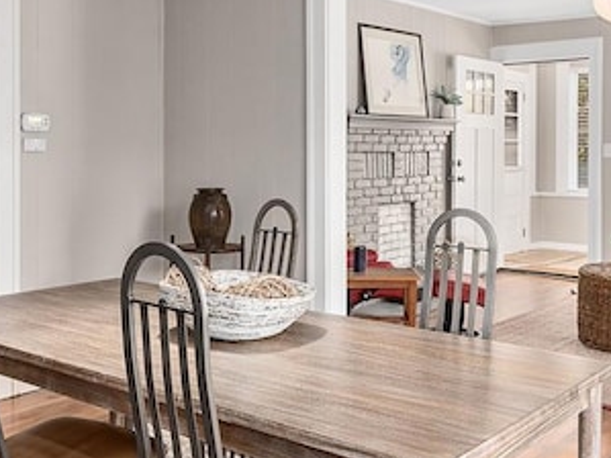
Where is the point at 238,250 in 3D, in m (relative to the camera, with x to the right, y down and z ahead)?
(-0.35, 0.11, 4.52)

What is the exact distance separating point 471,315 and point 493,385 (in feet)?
2.51

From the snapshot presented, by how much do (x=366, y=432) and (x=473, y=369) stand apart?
514 millimetres

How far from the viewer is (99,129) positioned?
4.64 meters

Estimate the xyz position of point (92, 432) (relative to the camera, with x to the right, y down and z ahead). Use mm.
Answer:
(-612, 581, 2567)

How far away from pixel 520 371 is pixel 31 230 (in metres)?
3.04

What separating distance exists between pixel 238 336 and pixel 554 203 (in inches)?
310

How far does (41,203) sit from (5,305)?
1596 mm

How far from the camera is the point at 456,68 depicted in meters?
7.64

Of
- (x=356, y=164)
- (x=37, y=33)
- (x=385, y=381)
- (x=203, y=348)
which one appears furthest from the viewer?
(x=356, y=164)

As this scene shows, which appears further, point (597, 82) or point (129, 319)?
point (597, 82)

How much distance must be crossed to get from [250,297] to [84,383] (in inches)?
18.0

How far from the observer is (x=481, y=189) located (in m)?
8.26

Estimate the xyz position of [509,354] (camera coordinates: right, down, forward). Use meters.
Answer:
(0.52, 0.32, 2.20)

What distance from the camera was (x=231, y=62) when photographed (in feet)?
14.9

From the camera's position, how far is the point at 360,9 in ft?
21.7

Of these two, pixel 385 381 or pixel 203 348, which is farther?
pixel 385 381

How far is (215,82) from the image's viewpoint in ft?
15.2

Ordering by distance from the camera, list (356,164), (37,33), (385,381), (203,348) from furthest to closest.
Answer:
(356,164), (37,33), (385,381), (203,348)

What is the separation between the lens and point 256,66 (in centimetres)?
444

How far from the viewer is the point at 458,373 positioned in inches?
80.5

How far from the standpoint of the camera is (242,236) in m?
4.58

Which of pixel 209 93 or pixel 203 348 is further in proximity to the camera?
pixel 209 93
